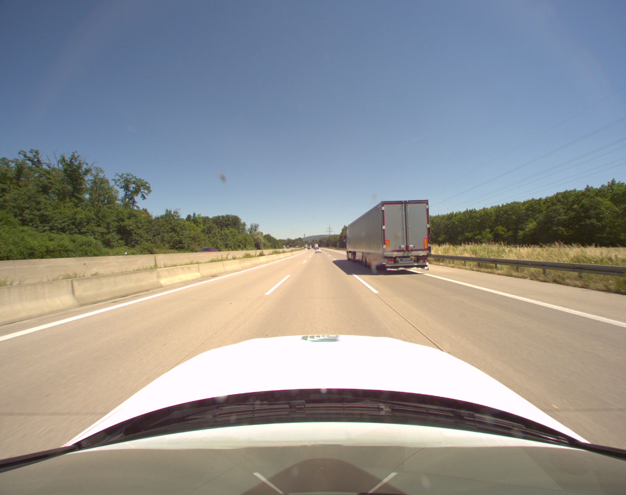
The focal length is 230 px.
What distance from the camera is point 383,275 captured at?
1197cm

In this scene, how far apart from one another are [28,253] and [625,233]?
114 m

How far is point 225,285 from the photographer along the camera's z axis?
10.2 meters

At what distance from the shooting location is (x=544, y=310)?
5117mm

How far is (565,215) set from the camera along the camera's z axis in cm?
7384

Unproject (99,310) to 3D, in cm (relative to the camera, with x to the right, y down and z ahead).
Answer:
(-574, 168, 618)

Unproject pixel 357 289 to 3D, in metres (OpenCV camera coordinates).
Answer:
(1.40, 1.49, 8.21)

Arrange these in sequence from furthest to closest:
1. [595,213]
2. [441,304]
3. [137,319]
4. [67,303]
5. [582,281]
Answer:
[595,213] → [582,281] → [67,303] → [441,304] → [137,319]

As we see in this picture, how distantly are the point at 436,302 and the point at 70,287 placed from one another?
33.4 ft

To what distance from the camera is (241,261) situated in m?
21.3

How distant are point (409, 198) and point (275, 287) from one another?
25.5ft

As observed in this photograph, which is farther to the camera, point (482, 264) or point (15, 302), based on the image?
point (482, 264)

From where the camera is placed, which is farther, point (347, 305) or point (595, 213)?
point (595, 213)

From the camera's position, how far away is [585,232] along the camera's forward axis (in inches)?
2639

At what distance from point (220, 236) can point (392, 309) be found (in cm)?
7685

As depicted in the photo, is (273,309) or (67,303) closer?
(273,309)

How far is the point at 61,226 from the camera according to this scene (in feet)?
108

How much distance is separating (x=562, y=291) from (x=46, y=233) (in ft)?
177

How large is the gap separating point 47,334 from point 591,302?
38.5ft

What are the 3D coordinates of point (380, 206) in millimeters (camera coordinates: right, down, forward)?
(3484, -2139, 12927)

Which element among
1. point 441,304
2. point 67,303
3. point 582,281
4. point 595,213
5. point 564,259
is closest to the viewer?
point 441,304

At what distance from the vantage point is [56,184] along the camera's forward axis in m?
57.9

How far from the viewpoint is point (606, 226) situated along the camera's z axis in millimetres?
63956
